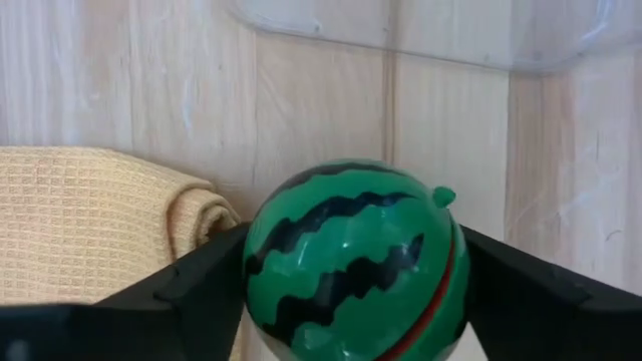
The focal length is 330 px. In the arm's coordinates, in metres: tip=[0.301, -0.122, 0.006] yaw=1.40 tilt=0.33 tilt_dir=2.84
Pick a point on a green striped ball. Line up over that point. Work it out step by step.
Green striped ball: at (353, 255)
Going straight down, the gripper lands at: (353, 240)
Offset right in the image ≈ -0.005 m
Offset up in the image ≈ 0.004 m
Image right, in the arm's axes = (cos(yaw), sin(yaw)) = (cos(1.40), sin(1.40)) = (0.170, 0.985)
Image up, in the arm's axes = (-sin(yaw), cos(yaw)) = (-0.985, 0.170)
Move = offset right * image right + offset up * image up = -0.005 * (0.170, 0.985) + 0.004 * (-0.985, 0.170) = (-0.005, -0.004) m
Goal = tip + move = (0.301, -0.122) + (-0.005, -0.004) = (0.296, -0.126) m
Distance to move = sqrt((-0.005)^2 + (-0.004)^2) = 0.006 m
Lined up to begin with (within 0.02 m)? 0.006 < 0.02, so yes
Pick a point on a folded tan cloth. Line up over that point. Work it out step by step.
Folded tan cloth: at (91, 221)
Going straight down, the gripper lands at: (353, 240)
Offset right in the image ≈ -0.087 m
Offset up in the image ≈ 0.007 m
Image right, in the arm's axes = (cos(yaw), sin(yaw)) = (cos(1.40), sin(1.40)) = (0.170, 0.985)
Image up, in the arm's axes = (-sin(yaw), cos(yaw)) = (-0.985, 0.170)
Move = offset right * image right + offset up * image up = -0.087 * (0.170, 0.985) + 0.007 * (-0.985, 0.170) = (-0.022, -0.085) m
Goal = tip + move = (0.301, -0.122) + (-0.022, -0.085) = (0.279, -0.207) m
Distance to move = sqrt((-0.022)^2 + (-0.085)^2) = 0.088 m
Lined up to begin with (within 0.02 m)? 0.088 >= 0.02, so no
